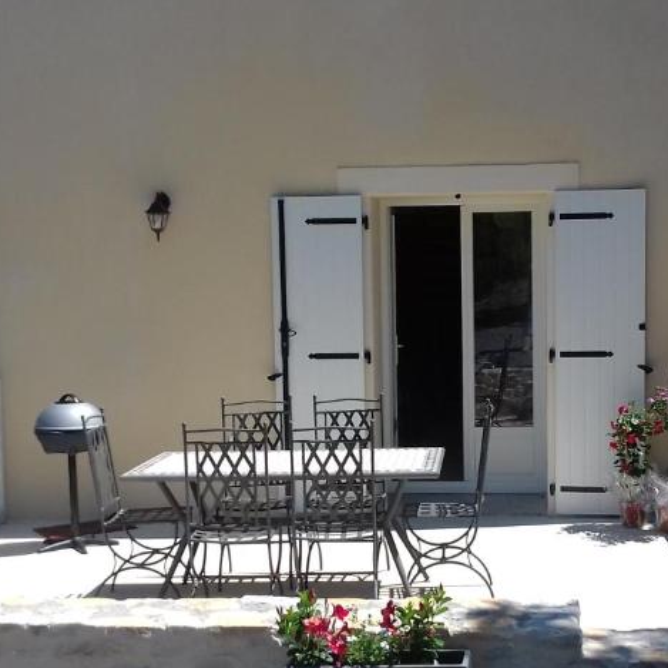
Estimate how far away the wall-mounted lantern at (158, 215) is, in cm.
710.2
